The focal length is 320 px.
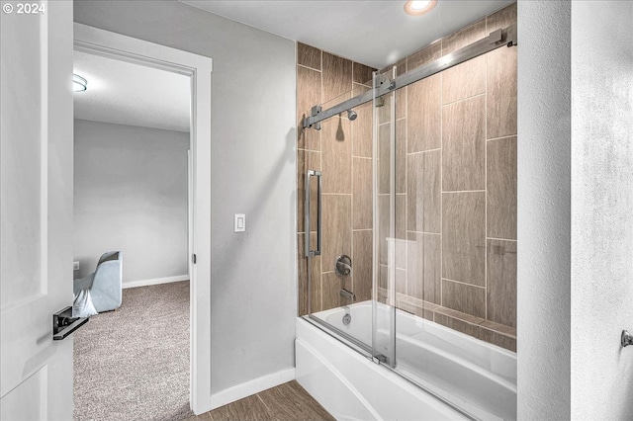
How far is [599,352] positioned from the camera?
3.21 ft

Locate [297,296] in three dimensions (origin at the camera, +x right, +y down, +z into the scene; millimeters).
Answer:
(-142, 638, 2336)

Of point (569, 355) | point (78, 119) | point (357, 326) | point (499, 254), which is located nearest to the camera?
point (569, 355)

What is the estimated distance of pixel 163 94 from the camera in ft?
12.0

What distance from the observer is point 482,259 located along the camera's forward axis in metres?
1.65

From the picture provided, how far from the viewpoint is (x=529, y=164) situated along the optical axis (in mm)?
912

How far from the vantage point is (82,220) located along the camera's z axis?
4.57 metres

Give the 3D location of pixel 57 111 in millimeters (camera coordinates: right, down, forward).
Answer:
(-748, -288, 916)

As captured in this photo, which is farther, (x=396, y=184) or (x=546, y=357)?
(x=396, y=184)

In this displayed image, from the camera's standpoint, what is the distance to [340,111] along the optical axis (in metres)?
2.03

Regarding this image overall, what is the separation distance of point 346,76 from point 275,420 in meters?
2.47

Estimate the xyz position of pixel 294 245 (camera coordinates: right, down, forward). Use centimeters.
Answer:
(-16, 26, 231)

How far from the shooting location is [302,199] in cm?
233

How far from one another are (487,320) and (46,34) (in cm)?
210

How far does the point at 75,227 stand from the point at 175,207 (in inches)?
54.3

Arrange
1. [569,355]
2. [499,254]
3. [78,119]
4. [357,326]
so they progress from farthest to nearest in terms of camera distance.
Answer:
[78,119]
[357,326]
[499,254]
[569,355]

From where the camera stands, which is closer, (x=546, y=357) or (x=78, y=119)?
(x=546, y=357)

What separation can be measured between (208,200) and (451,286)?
4.96 ft

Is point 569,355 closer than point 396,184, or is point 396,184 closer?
point 569,355

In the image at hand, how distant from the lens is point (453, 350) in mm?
1674

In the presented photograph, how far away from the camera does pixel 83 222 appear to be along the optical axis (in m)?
4.58

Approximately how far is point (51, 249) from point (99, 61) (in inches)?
105

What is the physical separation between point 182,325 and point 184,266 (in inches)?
88.0
